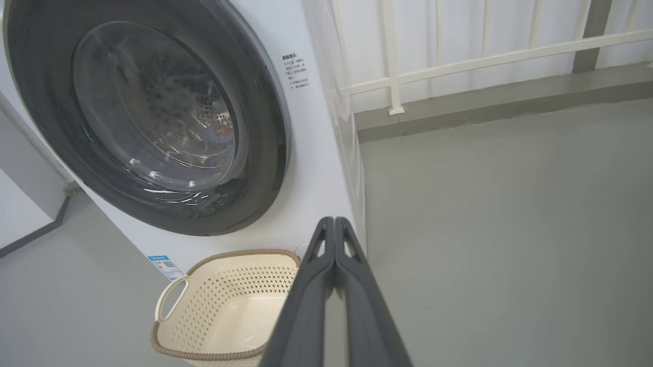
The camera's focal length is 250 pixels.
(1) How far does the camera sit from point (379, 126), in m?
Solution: Around 1.127 m.
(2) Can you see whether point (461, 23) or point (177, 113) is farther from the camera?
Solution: Point (461, 23).
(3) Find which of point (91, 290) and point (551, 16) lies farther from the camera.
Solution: Point (551, 16).
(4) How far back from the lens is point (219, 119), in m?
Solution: Around 0.421 m.
